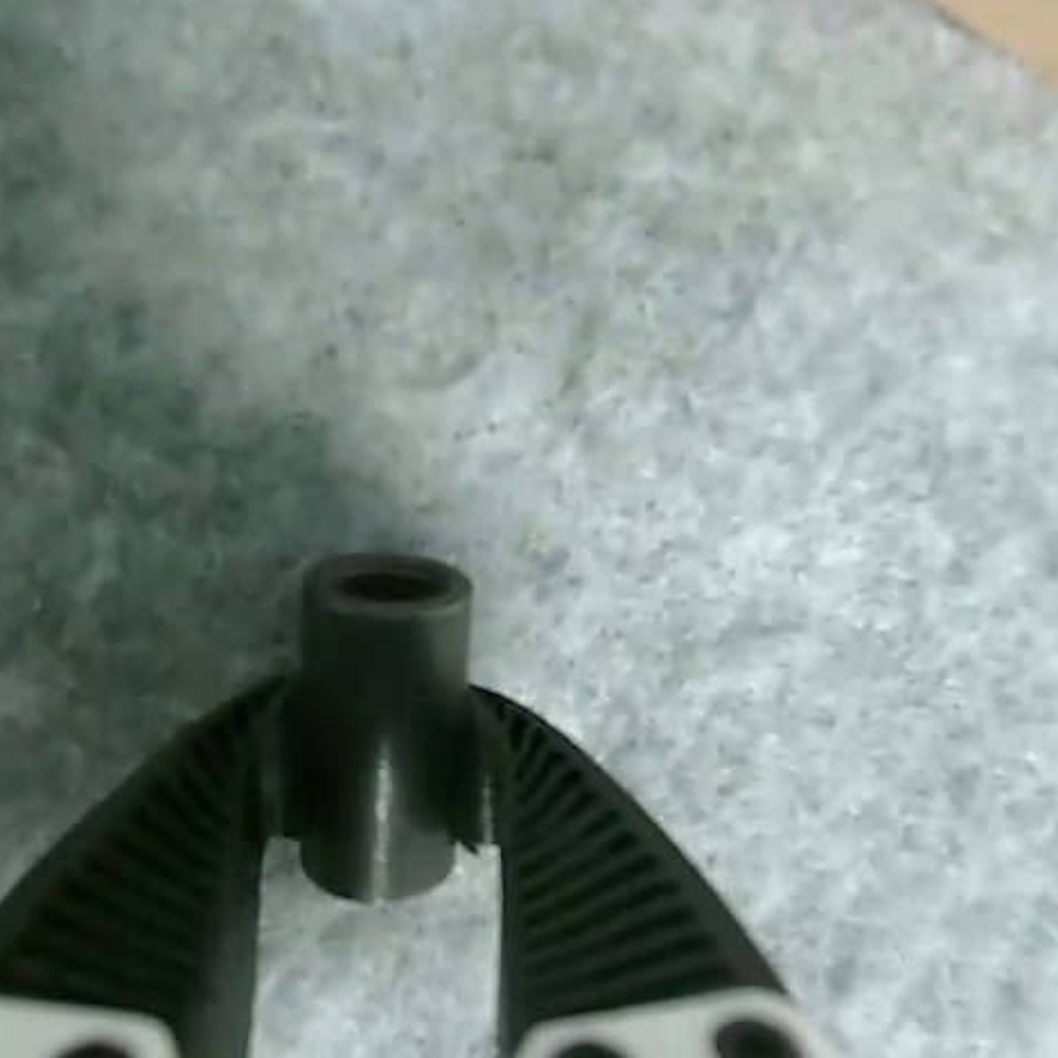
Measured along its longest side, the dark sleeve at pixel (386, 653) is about 3.7 cm.
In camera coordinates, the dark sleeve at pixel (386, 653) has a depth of 10.2 cm.
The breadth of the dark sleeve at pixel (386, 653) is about 2.2 cm.
